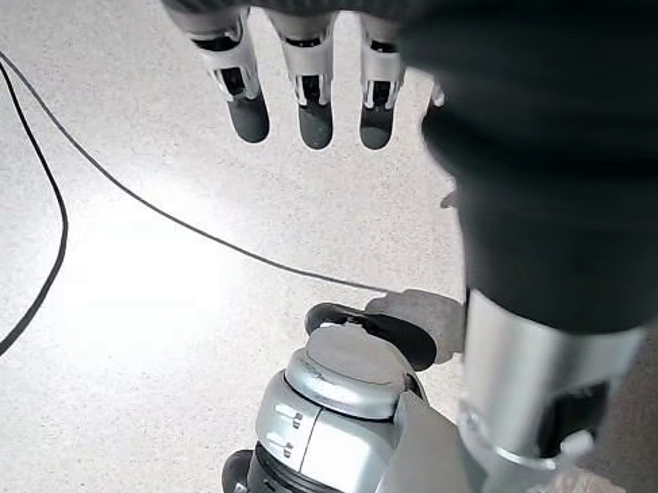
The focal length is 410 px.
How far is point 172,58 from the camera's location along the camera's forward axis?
65.7cm

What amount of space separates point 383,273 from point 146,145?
16.34 inches

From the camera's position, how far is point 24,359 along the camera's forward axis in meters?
0.622

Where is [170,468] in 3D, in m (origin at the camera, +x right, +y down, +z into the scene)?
(-0.230, 0.324, 0.608)

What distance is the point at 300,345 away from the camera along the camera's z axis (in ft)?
2.061

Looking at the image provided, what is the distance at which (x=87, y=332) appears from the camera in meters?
0.623

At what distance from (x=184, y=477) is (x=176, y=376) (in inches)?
5.75

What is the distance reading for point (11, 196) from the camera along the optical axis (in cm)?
64.1

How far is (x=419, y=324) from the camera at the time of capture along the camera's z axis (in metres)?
0.636

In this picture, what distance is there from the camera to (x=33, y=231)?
63.6cm

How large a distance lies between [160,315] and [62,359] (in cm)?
15.3

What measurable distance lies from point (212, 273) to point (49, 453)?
34.9cm

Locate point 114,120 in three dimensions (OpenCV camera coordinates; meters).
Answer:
(-0.329, -0.193, 0.651)

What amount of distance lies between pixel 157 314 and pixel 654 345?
0.775 meters

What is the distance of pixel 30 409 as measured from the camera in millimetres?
617

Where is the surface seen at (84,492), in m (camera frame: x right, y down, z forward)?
(-0.354, 0.358, 0.607)

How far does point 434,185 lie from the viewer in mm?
655

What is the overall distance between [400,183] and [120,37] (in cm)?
49.1
